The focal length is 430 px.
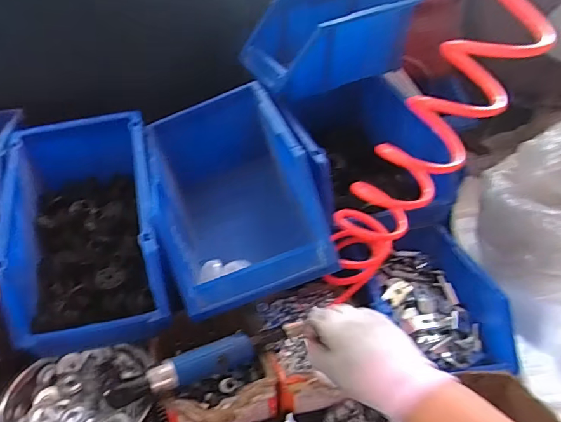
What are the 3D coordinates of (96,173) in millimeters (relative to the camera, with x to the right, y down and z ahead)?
(-301, -61, 686)

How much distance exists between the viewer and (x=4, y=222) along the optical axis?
509 millimetres

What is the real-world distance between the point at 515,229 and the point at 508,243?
27 mm

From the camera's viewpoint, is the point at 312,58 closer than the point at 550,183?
No

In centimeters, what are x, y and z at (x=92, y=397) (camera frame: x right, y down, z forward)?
(-23.0, 22.7, 47.9)

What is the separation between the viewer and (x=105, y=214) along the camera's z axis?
640 millimetres

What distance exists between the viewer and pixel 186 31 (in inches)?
53.54

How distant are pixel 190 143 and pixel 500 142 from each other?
872mm

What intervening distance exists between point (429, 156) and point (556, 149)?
0.170 metres

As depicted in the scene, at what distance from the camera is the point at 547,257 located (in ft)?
1.832

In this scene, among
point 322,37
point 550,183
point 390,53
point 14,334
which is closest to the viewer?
point 14,334

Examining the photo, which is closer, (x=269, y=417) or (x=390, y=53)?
(x=269, y=417)

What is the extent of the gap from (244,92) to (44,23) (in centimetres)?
42.9

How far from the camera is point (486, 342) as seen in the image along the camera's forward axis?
0.555 meters

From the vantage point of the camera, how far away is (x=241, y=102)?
0.725m

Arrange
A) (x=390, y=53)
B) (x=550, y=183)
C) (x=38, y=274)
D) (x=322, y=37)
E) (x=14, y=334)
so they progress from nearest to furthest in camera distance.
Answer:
1. (x=14, y=334)
2. (x=38, y=274)
3. (x=550, y=183)
4. (x=322, y=37)
5. (x=390, y=53)

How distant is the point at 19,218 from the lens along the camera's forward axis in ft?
1.822

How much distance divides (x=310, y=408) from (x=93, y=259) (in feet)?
1.191

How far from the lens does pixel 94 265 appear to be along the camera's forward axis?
59.3 centimetres

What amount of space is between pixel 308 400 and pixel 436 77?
0.682 metres

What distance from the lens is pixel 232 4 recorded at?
1.359 meters

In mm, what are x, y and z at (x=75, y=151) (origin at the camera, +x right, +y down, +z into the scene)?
(-328, -94, 669)

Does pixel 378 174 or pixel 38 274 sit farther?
pixel 378 174
